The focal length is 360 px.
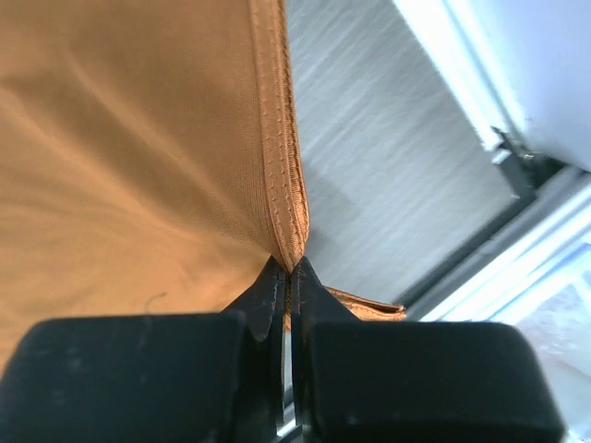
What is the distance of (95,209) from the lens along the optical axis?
19.4cm

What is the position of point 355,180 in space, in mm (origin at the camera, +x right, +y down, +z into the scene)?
(38, -27, 238)

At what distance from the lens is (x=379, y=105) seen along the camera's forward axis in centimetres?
21.5

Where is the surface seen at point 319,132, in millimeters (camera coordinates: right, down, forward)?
(14, -53, 215)

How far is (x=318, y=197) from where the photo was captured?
23.7 cm

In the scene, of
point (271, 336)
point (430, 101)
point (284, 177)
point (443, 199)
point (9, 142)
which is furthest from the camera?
point (443, 199)

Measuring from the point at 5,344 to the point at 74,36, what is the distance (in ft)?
0.65

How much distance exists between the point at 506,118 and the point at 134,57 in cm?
24.8

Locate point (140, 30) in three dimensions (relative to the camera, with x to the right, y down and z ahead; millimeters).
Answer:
(-68, -83, 156)

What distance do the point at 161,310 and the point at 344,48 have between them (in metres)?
0.19

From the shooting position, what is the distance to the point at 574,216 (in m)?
0.30

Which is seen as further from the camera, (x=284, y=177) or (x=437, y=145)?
(x=437, y=145)

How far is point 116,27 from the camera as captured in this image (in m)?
0.15

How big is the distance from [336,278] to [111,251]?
15.6 cm

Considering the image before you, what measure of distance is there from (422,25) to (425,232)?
14.2 cm

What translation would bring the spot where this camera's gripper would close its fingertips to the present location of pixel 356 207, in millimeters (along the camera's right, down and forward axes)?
(44, -28, 99)

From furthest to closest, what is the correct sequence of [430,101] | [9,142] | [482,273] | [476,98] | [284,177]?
[482,273]
[476,98]
[430,101]
[9,142]
[284,177]

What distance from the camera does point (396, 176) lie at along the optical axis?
0.24 m

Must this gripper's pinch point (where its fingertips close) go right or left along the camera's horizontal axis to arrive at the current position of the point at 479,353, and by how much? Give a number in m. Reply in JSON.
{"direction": "right", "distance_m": 0.020}

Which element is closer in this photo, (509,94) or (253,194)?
(253,194)

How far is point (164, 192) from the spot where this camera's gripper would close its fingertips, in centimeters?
8.2

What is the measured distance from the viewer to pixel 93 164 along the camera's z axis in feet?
0.59

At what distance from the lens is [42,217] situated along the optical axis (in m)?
0.19

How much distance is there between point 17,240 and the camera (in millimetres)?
187

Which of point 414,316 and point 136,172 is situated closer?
point 136,172

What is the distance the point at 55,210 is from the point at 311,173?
144 mm

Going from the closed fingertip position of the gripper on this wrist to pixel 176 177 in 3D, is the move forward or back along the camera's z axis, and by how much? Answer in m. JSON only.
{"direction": "forward", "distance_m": 0.030}
